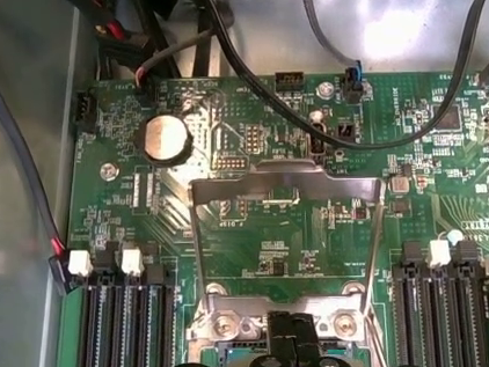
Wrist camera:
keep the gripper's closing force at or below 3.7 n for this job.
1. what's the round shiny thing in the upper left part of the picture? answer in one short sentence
it's a coin battery.
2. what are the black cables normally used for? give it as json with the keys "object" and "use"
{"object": "black cables", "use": "carrying power or signals between parts"}
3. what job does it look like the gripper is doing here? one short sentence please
it seems to be working on a computer circuit board, maybe putting parts in or taking them out.
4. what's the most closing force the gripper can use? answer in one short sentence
the gripper can use at most 3.7 n.
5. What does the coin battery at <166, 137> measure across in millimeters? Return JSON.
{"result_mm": 21}
